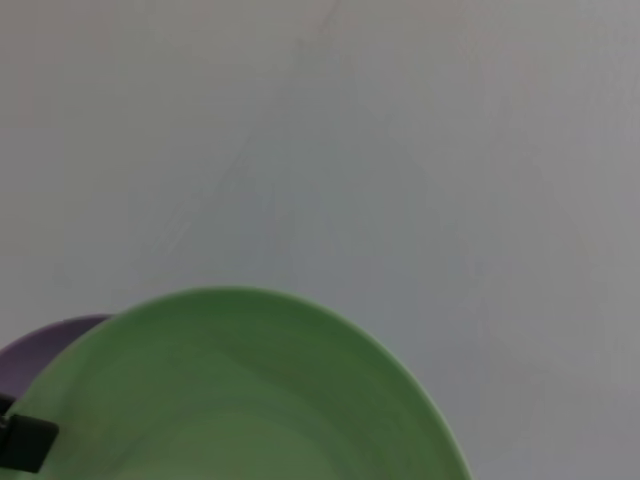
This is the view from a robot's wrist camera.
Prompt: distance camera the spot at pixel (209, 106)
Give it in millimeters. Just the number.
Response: 597

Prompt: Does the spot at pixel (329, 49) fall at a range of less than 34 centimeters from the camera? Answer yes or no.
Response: No

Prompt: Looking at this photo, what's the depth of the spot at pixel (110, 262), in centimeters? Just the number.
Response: 55.9

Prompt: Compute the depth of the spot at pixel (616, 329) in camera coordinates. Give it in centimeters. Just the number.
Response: 49.9

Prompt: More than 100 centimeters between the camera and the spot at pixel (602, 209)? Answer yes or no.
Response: No

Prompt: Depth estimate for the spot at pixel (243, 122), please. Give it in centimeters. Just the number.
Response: 59.1

